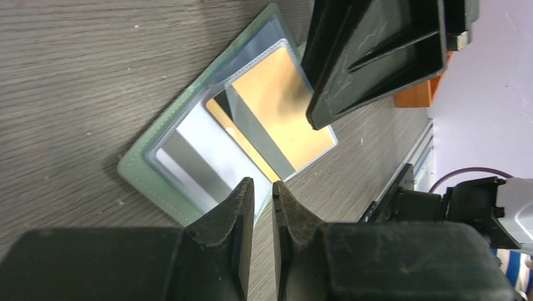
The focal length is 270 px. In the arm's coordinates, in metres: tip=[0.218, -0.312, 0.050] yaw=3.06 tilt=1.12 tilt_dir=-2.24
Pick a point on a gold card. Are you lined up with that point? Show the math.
Gold card: pixel (283, 106)
Where the gripper would land, going straight down: (229, 180)
Gap right in the image ≈ 0.019 m
Gap up in the image ≈ 0.045 m
Image right, in the arm's axes = (cos(yaw), sin(yaw)) = (cos(3.06), sin(3.06)) = (-0.997, 0.082)
Image up, in the arm's axes = (-sin(yaw), cos(yaw)) = (-0.082, -0.997)
Move = gap right · image right + gap up · image up = 0.019 · (-0.997, 0.082) + 0.045 · (-0.082, -0.997) = (-0.023, -0.043) m
Target = tip + move = (0.218, -0.312) + (-0.023, -0.043) = (0.195, -0.355) m
Distance to move = √((-0.023)² + (-0.043)²) = 0.049 m
Lined up (within 0.02 m)? 0.049 ≥ 0.02, so no
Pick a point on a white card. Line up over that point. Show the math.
White card: pixel (201, 150)
Where the gripper would land, going straight down: (229, 180)
Gap right in the image ≈ -0.021 m
Gap up in the image ≈ 0.018 m
Image right, in the arm's axes = (cos(yaw), sin(yaw)) = (cos(3.06), sin(3.06)) = (-0.997, 0.082)
Image up, in the arm's axes = (-sin(yaw), cos(yaw)) = (-0.082, -0.997)
Move = gap right · image right + gap up · image up = -0.021 · (-0.997, 0.082) + 0.018 · (-0.082, -0.997) = (0.019, -0.020) m
Target = tip + move = (0.218, -0.312) + (0.019, -0.020) = (0.237, -0.332) m
Distance to move = √(0.019² + (-0.020)²) = 0.028 m
Already lined up (within 0.02 m)? 0.028 ≥ 0.02, so no
